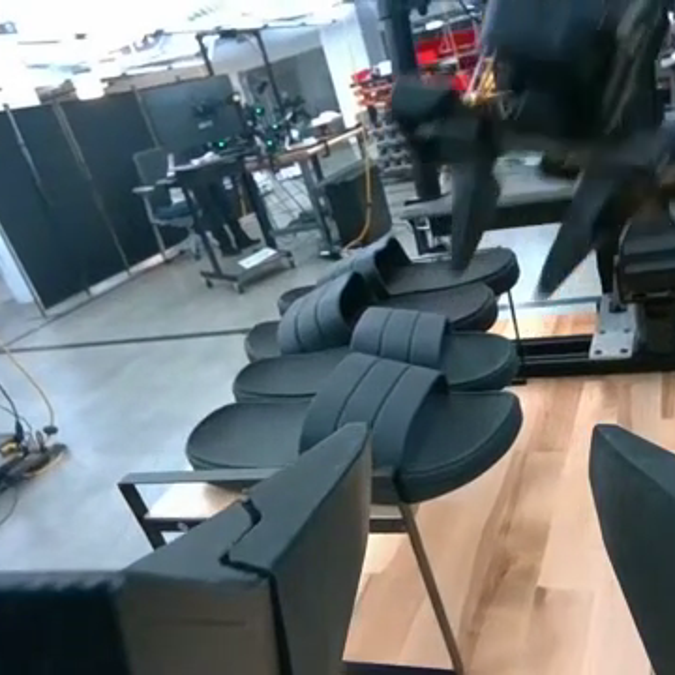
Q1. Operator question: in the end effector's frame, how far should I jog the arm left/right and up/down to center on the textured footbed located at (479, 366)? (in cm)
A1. right 2.7, down 11.3

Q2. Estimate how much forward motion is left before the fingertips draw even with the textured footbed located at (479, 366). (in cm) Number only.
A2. 31.9

